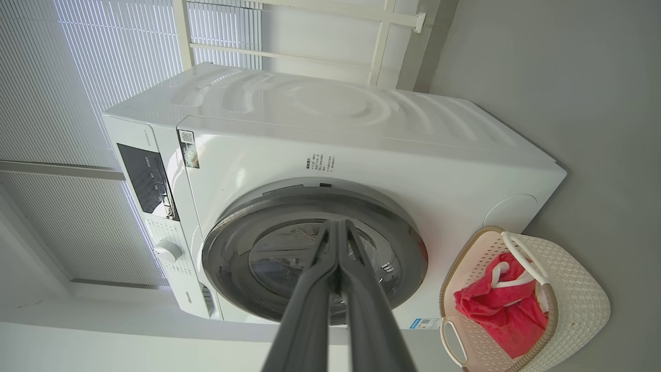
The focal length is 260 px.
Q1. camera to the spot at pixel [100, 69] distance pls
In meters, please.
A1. 1.169 m

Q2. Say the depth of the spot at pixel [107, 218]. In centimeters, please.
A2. 164.2 cm

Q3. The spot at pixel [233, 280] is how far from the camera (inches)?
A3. 22.1 in

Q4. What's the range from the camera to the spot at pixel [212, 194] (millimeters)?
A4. 472 mm

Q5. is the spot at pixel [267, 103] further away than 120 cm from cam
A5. no

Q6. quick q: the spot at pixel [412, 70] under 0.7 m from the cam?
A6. no

